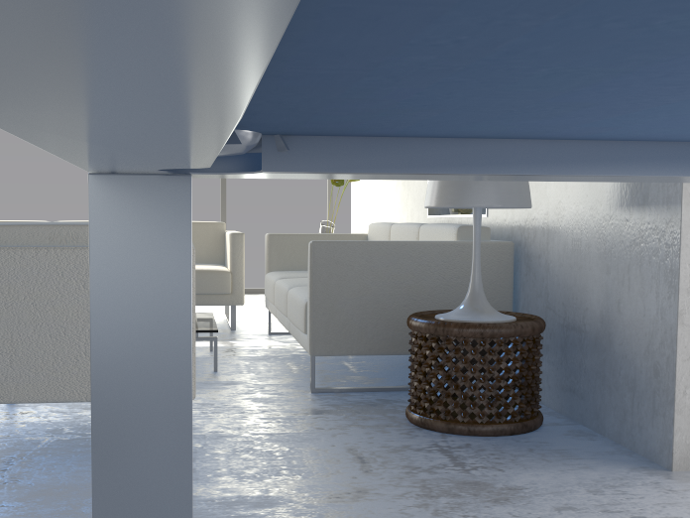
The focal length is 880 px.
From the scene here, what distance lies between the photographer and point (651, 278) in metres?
2.52

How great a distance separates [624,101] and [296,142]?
13.4 inches

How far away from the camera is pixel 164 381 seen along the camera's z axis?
880 mm

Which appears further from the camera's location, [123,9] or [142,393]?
[142,393]

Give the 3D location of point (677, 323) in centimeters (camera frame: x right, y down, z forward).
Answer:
(88, 17, 239)

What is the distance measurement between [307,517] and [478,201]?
1.21 metres

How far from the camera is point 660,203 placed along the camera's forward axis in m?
2.48

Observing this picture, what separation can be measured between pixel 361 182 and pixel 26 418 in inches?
157

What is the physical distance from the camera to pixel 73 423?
9.29 feet

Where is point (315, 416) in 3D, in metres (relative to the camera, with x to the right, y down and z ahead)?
(-0.10, 0.54, 3.00)

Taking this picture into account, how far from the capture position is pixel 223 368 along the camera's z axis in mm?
3927

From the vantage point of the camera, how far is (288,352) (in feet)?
14.5

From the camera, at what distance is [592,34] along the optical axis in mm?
398

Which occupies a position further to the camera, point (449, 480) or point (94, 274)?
point (449, 480)

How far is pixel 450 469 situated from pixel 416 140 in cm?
166

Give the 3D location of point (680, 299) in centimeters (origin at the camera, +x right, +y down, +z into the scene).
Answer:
(89, 11, 239)

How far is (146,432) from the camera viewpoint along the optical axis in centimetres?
88

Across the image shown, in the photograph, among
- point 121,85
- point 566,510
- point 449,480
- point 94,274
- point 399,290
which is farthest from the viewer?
point 399,290

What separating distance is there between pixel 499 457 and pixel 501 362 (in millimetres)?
344

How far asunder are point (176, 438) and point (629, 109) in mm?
528

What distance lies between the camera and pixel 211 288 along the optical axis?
524 cm

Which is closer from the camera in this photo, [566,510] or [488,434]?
[566,510]

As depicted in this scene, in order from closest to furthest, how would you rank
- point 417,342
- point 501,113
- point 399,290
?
point 501,113 → point 417,342 → point 399,290
